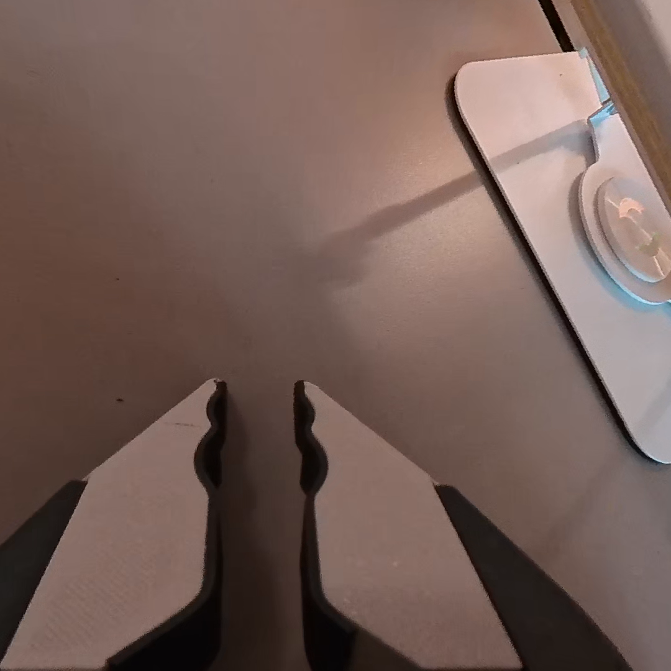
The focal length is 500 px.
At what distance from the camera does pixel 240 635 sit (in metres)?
0.124

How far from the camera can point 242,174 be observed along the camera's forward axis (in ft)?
0.626

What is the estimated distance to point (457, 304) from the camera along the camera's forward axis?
230mm

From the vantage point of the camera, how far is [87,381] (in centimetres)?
13.1

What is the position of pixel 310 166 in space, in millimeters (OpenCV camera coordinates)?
(-12, -63, 212)

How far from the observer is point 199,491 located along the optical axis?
0.286 ft

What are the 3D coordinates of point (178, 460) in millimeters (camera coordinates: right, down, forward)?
(-32, 25, 94)

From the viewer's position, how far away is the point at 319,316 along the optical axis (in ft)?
0.607

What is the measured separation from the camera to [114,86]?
0.572 ft

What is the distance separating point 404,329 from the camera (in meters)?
0.206

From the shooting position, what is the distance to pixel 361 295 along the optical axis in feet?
0.657

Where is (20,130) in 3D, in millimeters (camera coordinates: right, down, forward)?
(-94, -59, 150)
